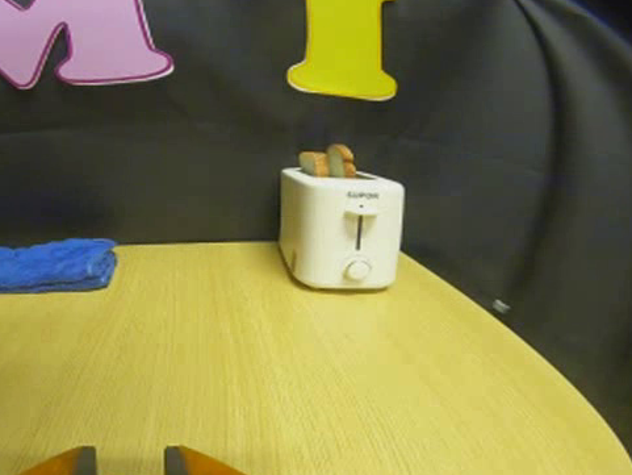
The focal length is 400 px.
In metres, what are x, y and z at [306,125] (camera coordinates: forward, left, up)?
(0.589, -0.004, 0.193)

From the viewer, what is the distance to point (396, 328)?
43.0cm

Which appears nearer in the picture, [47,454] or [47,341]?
[47,454]

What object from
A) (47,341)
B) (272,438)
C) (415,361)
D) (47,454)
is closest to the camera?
(47,454)

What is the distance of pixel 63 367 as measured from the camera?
0.852ft

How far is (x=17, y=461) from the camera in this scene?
150mm

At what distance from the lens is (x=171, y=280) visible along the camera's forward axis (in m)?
0.468

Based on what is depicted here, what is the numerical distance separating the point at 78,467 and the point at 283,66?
575mm

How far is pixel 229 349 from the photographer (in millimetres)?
334

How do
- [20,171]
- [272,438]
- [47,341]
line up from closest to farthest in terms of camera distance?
1. [272,438]
2. [47,341]
3. [20,171]

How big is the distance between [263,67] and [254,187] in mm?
220

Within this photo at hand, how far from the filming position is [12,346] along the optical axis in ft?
0.893

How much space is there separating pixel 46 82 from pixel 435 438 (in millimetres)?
619

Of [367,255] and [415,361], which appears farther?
[367,255]

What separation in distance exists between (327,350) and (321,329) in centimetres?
4.0

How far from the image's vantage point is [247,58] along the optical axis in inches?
19.89

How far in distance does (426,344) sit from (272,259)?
0.280 metres

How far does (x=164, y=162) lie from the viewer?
545mm

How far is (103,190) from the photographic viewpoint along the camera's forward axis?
20.79 inches

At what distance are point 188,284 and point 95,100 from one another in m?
0.316

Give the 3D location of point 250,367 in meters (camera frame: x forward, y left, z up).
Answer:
(0.311, 0.052, -0.121)

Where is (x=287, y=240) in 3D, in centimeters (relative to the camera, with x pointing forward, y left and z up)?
(56.0, 4.1, -0.5)
